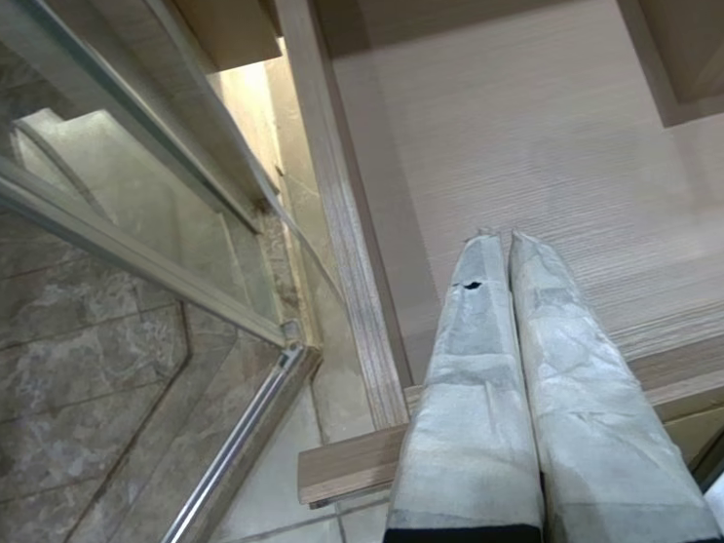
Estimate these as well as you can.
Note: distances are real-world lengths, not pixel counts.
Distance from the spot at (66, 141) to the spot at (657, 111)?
Just about 38.1 cm.
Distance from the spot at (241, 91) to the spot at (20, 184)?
Just about 36.7 cm.
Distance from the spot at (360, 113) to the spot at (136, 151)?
Just about 15.4 cm.
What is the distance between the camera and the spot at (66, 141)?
Approximately 33.0 cm.
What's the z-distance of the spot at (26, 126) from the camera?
Estimated at 29.6 cm.
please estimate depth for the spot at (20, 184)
Roughly 26.9 cm.
